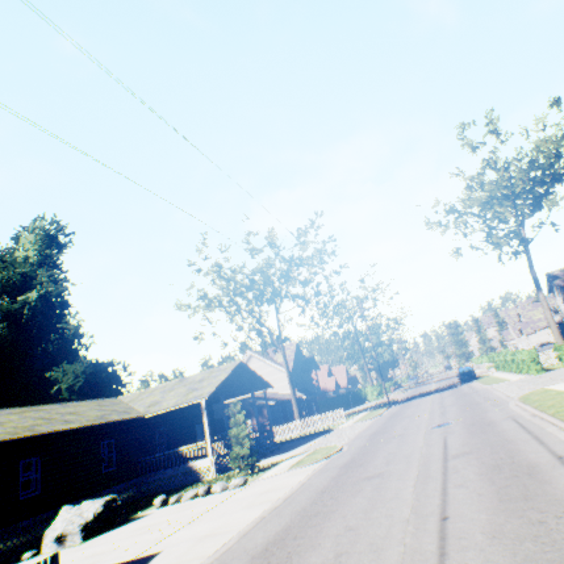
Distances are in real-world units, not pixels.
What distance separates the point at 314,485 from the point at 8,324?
123ft

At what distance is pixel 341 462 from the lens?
1825 cm

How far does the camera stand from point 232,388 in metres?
32.1

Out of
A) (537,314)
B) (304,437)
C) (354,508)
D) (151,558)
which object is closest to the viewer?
(354,508)

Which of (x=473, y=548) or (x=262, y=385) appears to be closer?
(x=473, y=548)

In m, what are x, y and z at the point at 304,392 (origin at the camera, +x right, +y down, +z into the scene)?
(3.62, 14.92, 60.54)

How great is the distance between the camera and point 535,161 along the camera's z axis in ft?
108

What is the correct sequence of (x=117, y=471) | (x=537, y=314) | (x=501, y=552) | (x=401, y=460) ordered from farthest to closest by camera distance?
(x=537, y=314) → (x=117, y=471) → (x=401, y=460) → (x=501, y=552)

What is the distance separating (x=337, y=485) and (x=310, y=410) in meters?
51.1

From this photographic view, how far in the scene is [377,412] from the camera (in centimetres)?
3897

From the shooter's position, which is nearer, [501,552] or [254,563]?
[501,552]

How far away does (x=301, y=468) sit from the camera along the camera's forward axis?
19.6 meters

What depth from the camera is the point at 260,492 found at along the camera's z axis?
54.8 ft

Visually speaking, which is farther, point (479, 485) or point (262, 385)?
point (262, 385)

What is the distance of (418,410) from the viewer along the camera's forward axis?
2996 cm

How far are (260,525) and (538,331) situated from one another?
2620 inches

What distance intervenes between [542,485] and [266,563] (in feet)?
18.3

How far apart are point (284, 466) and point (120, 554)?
9.05 m

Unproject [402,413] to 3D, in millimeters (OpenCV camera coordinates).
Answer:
(9136, 9536, 31451)

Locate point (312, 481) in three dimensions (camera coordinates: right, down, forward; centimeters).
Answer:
(124, 699, 1592)

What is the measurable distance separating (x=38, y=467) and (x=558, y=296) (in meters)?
52.0

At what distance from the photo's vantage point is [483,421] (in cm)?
1753

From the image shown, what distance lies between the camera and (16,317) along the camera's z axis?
42479 millimetres
